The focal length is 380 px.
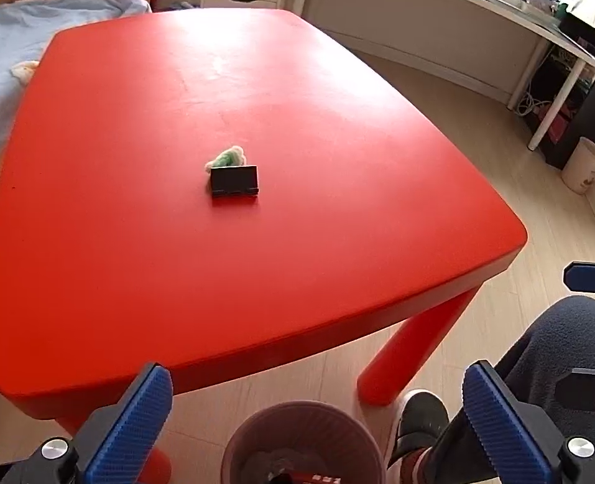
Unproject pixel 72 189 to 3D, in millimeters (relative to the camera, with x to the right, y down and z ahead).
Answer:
(-203, -50, 300)

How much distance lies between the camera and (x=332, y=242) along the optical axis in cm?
30.9

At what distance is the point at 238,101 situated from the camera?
43.7 centimetres

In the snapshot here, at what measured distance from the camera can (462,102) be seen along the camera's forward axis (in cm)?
180.6

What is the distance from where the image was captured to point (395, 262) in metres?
0.305

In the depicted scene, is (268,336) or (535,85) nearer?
(268,336)

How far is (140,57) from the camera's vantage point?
1.628ft

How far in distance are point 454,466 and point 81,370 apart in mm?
433

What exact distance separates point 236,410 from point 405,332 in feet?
1.117

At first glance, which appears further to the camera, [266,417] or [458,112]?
[458,112]

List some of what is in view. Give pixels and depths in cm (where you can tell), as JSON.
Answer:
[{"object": "green wad", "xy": [227, 157], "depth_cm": 33.3}, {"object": "wastebasket", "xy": [304, 479]}, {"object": "counter", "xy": [345, 242], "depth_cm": 31.1}]

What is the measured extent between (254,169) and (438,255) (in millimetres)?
177

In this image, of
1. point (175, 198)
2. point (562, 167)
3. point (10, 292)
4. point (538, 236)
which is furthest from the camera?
point (562, 167)

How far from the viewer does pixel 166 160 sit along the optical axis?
34.5 centimetres

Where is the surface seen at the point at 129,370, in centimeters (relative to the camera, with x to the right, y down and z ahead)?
(-10.5, 7.7, 21.0)

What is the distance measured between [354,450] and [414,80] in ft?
6.205

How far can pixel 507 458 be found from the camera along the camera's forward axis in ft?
0.232

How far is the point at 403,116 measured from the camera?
485 mm
